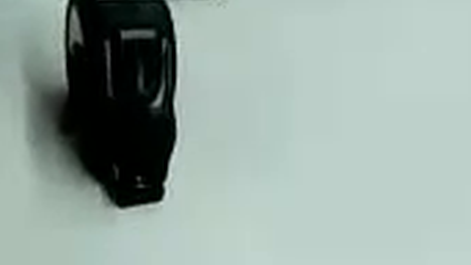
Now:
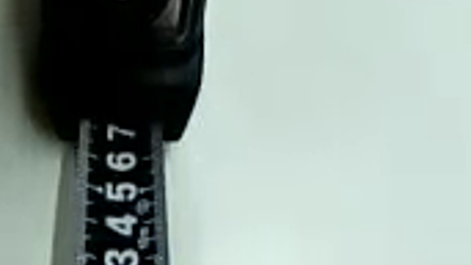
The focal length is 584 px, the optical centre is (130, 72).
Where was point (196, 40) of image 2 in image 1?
[176, 103]
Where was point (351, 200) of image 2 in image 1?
[277, 187]
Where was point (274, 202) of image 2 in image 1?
[232, 194]
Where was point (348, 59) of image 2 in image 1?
[257, 111]
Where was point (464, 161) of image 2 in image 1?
[342, 159]
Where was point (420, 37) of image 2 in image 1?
[301, 92]
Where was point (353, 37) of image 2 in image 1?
[258, 98]
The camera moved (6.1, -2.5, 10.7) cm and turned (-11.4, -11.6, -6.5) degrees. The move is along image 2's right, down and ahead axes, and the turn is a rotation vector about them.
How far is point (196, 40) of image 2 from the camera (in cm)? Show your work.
Match in image 1: (176, 103)
Lens distortion: small
Corrected for the turn = (176, 103) rotated by (11.4, 11.6, 6.5) degrees = (302, -3)
Disparity in x = 302 - 196 = 106 px
Pixels from centre = 302 - 130 = 172 px
Depth = (focal length · move right - pixels from centre · move ahead) / disparity = (584 · 6.1 - 172 · 10.7) / 106 = (3562.4 - 1840.4) / 106 = 1722 / 106 = 16.2 cm
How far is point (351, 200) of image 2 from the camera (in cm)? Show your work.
Match in image 1: (277, 187)
Lens distortion: too large to triangulate
Depth by eye ≈ 16.8 cm
